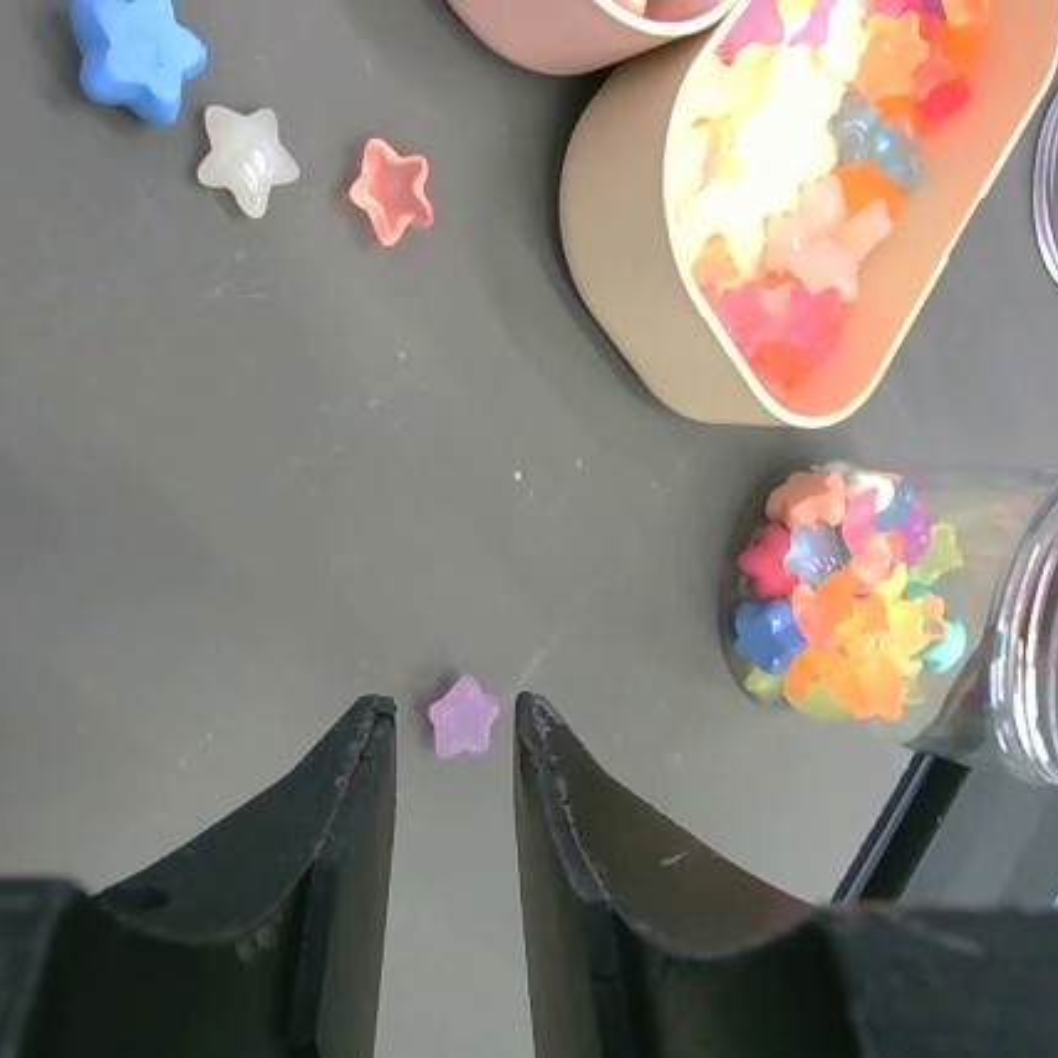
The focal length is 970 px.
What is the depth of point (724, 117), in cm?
24.4
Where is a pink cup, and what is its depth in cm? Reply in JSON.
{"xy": [546, 35], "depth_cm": 20.9}
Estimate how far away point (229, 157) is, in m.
0.196
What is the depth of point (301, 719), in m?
0.226
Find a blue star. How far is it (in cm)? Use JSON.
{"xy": [139, 50], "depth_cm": 17.3}
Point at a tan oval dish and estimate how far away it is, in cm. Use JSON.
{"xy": [618, 199], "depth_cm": 22.1}
